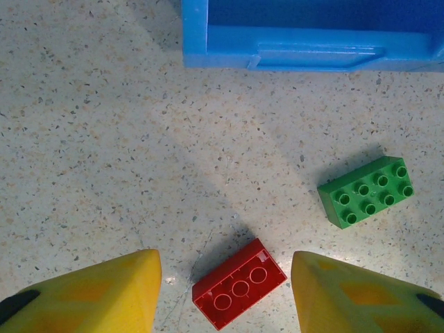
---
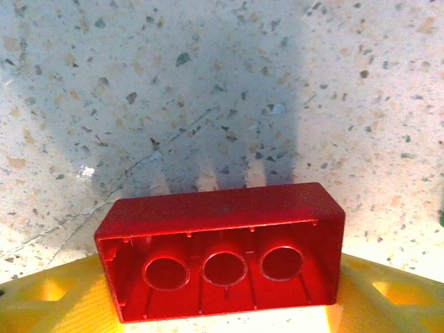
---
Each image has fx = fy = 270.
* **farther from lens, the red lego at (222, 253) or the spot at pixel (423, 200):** The spot at pixel (423, 200)
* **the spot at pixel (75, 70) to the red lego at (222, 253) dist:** 2.6 inches
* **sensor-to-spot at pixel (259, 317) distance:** 4.5 inches
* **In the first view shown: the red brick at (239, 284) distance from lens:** 7.7 inches
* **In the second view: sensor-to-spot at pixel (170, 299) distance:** 3.2 inches
